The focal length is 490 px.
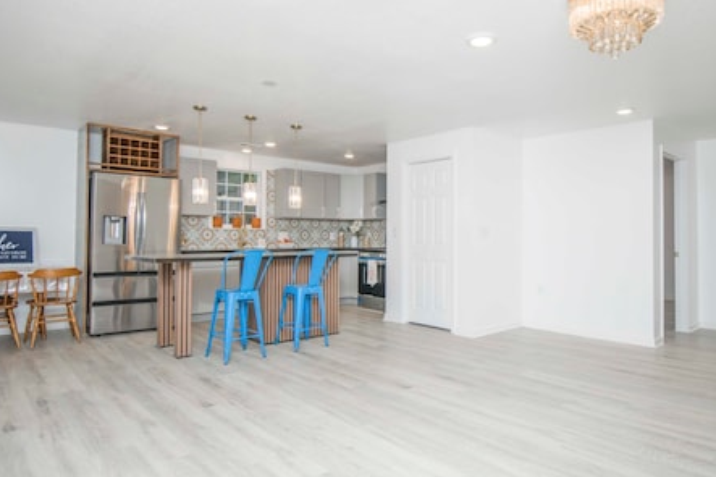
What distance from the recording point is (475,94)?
13.7ft

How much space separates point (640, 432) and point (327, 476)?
1.81 m

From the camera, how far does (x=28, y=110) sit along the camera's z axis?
5.02 meters

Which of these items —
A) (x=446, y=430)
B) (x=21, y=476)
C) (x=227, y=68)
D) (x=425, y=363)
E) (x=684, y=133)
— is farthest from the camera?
(x=684, y=133)

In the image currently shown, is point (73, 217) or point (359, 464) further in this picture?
point (73, 217)

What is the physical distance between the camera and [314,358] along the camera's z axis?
15.0 ft

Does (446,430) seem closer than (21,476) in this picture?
No

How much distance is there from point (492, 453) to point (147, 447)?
1.80 meters

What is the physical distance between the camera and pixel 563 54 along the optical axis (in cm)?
318

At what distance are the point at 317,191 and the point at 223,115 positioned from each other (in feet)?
10.6

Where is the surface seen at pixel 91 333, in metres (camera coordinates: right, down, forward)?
(-2.89, 1.03, 5.54)

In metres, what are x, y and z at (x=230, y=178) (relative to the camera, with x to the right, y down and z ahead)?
(-1.92, -0.91, 7.53)

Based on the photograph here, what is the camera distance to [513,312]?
6.04m

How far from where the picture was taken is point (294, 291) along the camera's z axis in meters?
4.94

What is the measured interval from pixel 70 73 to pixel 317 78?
185 centimetres

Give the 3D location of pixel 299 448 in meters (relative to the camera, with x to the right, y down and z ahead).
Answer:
(-0.30, 1.10, 2.63)

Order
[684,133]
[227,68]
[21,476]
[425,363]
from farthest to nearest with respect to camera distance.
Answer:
[684,133] → [425,363] → [227,68] → [21,476]

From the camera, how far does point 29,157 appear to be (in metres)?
5.77

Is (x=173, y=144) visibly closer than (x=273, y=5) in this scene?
No

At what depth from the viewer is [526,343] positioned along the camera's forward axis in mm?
5129

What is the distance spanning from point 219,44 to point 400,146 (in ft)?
11.5

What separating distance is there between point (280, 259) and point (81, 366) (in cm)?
203

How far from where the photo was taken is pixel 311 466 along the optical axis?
2.43 m
